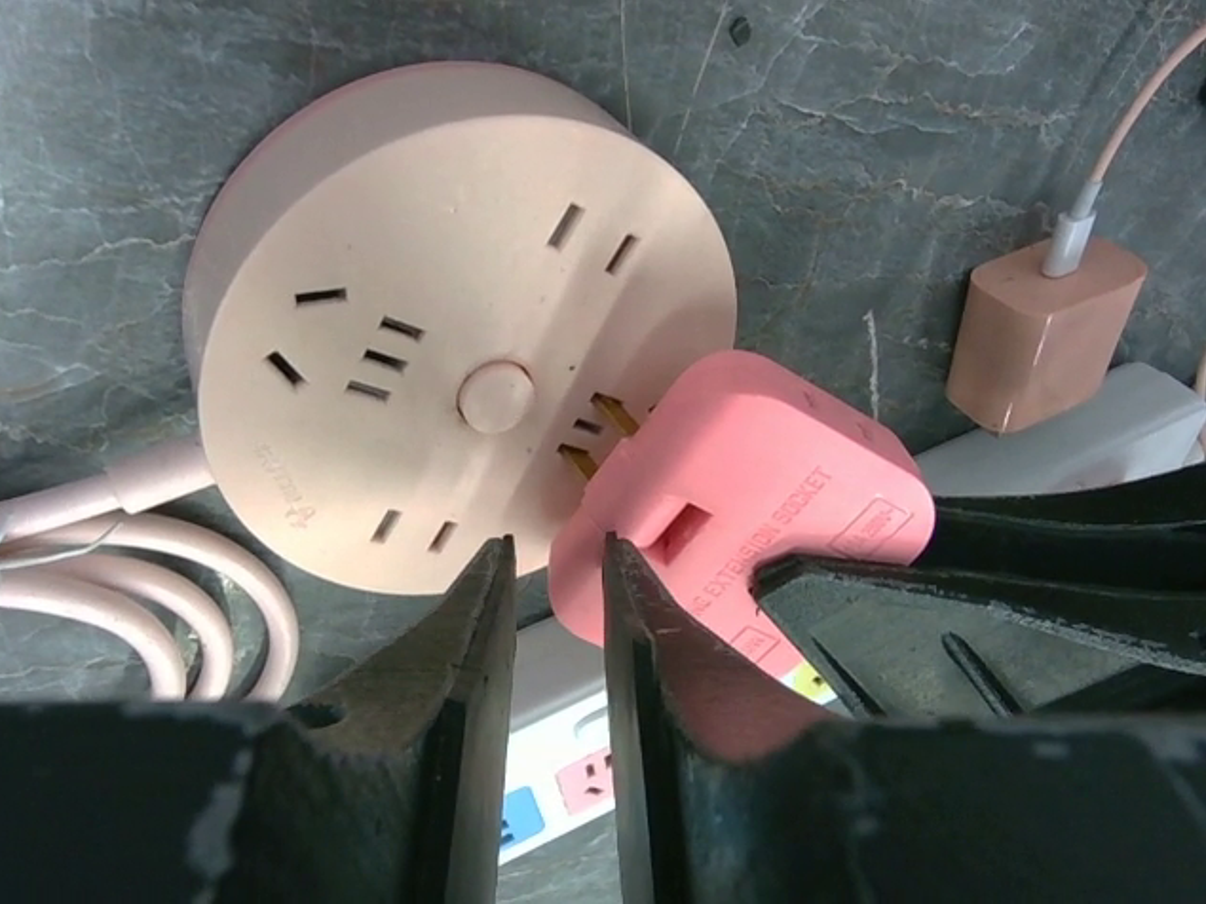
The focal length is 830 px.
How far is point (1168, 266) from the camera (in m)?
0.27
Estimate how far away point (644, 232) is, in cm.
14.0
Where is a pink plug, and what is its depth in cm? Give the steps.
Pixel: (760, 475)
Edge pixels: (593, 474), (882, 561)
Apparent size = sqrt((882 - 593)^2 + (561 - 474)^2) = 302 px
Actual size ≈ 5.6 cm
Depth = focal length * actual size / apparent size = 830 * 5.6 / 302 = 15.4 cm
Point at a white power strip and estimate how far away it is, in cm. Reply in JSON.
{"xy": [1111, 443], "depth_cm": 26.2}
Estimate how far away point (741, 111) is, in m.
0.17
